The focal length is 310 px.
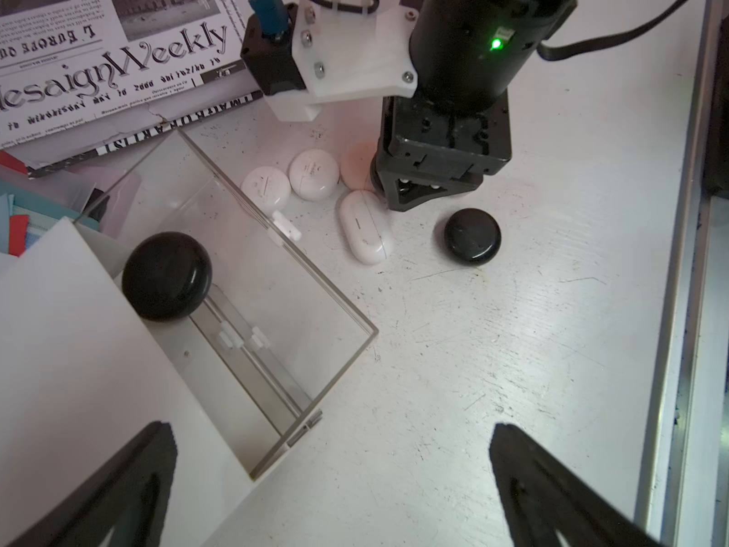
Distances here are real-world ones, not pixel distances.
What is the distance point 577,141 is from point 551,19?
0.700ft

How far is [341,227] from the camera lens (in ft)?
0.964

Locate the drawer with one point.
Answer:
(333, 289)

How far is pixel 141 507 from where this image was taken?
2.84 inches

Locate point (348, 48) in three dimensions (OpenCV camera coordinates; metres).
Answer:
(-0.009, -0.111, 0.159)

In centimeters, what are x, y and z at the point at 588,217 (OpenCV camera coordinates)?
(19.8, -4.7, 28.4)

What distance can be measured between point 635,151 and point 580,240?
0.103 m

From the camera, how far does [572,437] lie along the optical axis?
0.242 metres

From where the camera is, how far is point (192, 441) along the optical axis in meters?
0.117

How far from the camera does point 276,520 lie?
23.4 cm

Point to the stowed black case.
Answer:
(167, 276)

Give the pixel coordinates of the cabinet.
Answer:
(49, 379)

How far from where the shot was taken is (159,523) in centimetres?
8.0

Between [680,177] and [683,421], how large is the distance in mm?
195

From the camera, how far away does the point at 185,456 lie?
0.116 m

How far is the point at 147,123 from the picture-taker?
296mm

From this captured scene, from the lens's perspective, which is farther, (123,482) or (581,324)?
(581,324)

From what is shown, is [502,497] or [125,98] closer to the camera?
[502,497]

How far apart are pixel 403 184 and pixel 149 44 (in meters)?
0.284

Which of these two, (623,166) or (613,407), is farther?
(623,166)
